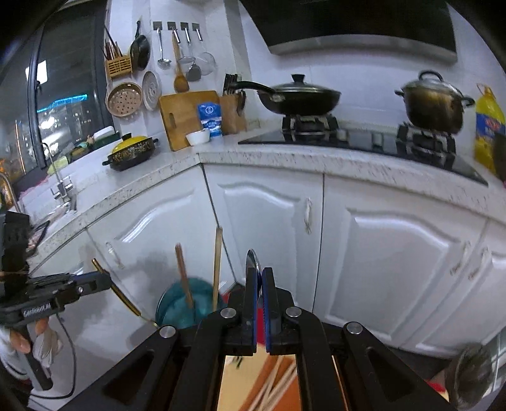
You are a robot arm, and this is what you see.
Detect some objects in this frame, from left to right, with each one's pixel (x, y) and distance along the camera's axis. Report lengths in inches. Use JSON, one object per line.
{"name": "black pot with yellow lid", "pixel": [132, 151], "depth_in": 27.2}
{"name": "teal bucket", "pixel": [172, 309], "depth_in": 11.3}
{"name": "wooden cutting board", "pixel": [178, 112], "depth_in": 29.6}
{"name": "wooden spoon", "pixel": [181, 84], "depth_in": 29.3}
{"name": "white bowl", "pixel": [194, 138], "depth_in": 30.6}
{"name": "blue salt bag", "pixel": [210, 114], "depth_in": 32.0}
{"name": "stainless steel pot", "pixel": [299, 97], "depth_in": 20.1}

